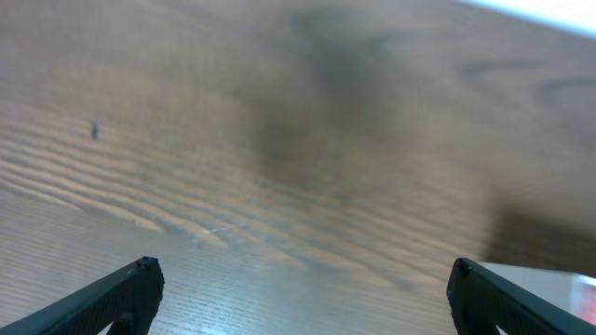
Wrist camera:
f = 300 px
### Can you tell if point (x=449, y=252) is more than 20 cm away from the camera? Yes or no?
Yes

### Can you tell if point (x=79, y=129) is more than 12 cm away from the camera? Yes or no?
Yes

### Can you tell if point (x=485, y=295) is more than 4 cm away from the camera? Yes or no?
Yes

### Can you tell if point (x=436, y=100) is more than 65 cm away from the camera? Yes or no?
No

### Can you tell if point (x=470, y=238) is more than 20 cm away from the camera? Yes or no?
Yes

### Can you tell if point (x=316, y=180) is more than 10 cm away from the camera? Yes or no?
Yes

